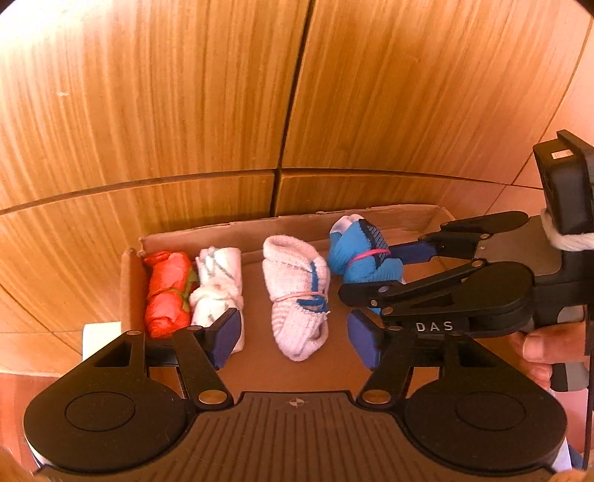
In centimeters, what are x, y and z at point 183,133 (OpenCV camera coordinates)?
(-6.3, -6.6, 13.8)

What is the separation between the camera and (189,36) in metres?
0.10

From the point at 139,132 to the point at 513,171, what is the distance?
1.603 feet

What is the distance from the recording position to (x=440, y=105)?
18.2 cm

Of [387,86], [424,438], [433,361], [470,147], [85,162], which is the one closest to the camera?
[424,438]

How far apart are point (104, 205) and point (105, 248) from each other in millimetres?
47

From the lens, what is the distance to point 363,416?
52mm

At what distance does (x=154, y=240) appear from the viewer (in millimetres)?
194

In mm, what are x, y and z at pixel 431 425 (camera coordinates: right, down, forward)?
(29, 38, 45)

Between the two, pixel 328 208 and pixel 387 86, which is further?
pixel 328 208

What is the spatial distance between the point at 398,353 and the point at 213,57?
0.494 ft

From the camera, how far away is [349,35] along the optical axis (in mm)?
120

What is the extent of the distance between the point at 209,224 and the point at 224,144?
76 millimetres

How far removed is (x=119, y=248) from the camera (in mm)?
187

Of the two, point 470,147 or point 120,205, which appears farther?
point 470,147

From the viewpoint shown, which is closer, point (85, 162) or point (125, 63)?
point (125, 63)

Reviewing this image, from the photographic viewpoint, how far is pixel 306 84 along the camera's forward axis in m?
0.14

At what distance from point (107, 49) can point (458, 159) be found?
317mm

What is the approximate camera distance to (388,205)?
0.909ft

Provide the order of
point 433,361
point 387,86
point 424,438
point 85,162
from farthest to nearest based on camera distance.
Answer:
point 387,86 → point 85,162 → point 433,361 → point 424,438

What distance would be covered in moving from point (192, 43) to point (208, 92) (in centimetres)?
3.1

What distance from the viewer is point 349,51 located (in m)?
0.13

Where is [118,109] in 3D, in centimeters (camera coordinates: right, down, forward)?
(-9.1, -7.3, 10.8)
